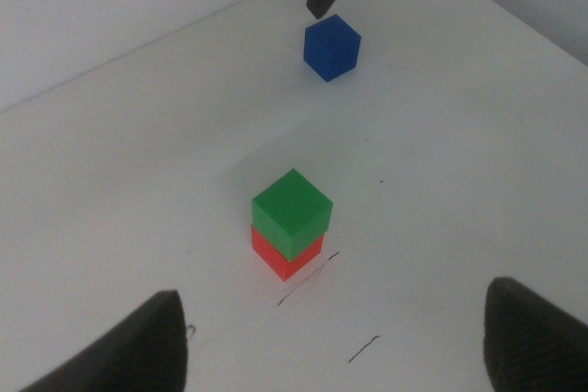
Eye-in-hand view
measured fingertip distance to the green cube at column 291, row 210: 29.8 cm
